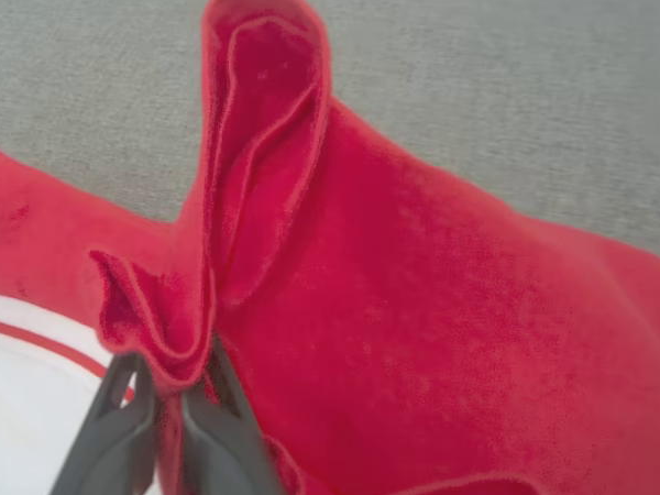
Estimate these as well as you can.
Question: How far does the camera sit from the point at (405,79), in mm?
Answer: 229

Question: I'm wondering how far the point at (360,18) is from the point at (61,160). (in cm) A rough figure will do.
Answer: 14

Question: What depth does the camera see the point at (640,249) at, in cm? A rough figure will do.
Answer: 19

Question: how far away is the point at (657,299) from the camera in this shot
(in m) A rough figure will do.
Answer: 0.18

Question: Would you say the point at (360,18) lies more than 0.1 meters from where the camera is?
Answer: yep

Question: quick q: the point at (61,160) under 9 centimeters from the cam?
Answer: nope

